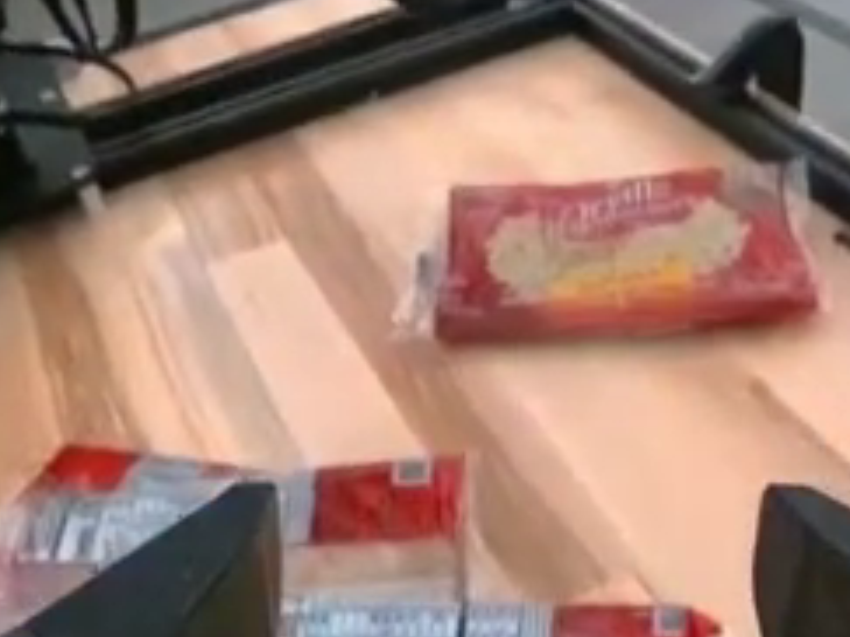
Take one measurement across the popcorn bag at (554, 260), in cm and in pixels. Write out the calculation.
Real size ≈ 17.6 cm
Opposite edges: (417, 271), (801, 242)
Apparent size = √((801 - 417)² + (271 - 242)²) = 385 px
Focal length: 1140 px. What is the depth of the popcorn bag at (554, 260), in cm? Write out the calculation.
Distance = focal length · real size / apparent size = 1140 · 17.6 / 385 = 52.1 cm
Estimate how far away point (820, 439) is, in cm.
42.1
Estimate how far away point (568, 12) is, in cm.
71.7
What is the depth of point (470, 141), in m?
0.637
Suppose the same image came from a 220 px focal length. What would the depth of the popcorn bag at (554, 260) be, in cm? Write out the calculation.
Distance = focal length · real size / apparent size = 220 · 17.6 / 385 = 10.1 cm
